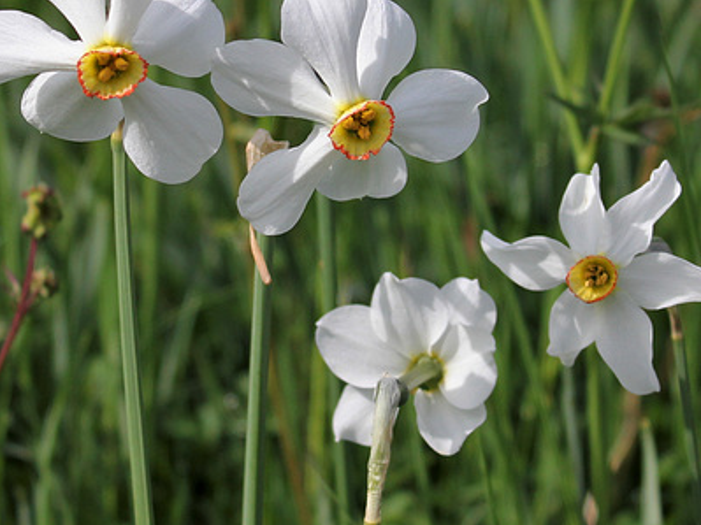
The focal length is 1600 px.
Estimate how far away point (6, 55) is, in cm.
28.3
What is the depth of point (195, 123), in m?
0.287
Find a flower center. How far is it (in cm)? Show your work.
Pixel: (111, 71)
Opposite edges: (79, 74), (148, 67)
Span in the image = √((148 − 79)² + (74 − 67)²) = 69 px
True span ≈ 1.2 cm
Depth = focal length × true span / span in the image = 1600 × 1.2 / 69 = 27.8 cm
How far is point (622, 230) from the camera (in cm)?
30.0
